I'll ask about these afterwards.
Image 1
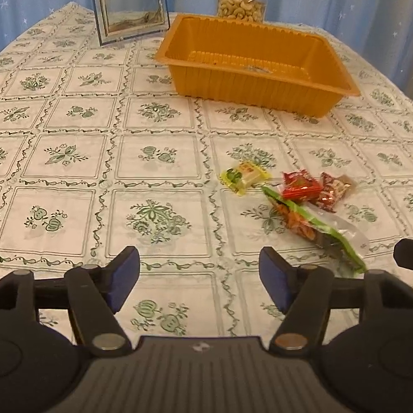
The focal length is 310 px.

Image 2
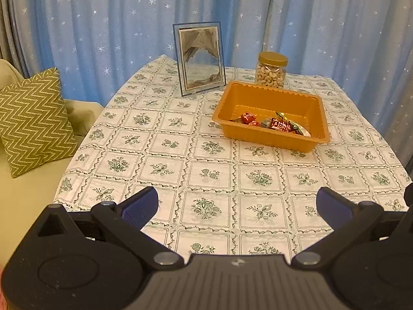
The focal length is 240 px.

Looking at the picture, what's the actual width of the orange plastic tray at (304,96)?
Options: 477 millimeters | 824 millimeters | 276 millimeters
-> 276 millimeters
